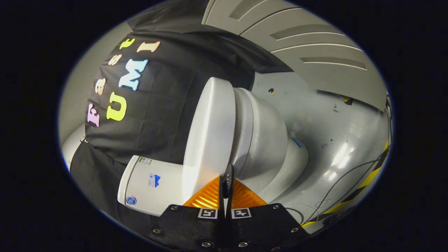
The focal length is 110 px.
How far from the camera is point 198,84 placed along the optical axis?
0.89 meters

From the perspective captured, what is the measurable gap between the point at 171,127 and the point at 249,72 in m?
0.94

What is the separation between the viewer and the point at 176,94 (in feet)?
2.88

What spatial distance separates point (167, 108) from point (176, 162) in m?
0.63

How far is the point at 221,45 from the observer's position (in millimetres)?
734

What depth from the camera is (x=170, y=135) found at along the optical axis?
0.98 metres

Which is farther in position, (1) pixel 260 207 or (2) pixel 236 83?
(2) pixel 236 83

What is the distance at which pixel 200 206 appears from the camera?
2.98 inches

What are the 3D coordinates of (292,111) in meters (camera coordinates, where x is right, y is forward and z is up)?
(0.320, 0.491, 0.104)

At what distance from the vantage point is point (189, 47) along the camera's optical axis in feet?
2.43

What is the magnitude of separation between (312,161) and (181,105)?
1.01m

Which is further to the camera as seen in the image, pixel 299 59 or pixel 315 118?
pixel 315 118

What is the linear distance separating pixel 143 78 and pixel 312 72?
1226 millimetres

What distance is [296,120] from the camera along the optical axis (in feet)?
1.52

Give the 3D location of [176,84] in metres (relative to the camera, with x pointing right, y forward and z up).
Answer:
(-0.437, 0.848, 0.453)

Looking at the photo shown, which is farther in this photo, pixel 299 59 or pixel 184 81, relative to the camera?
pixel 184 81

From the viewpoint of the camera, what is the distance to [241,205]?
7.9cm
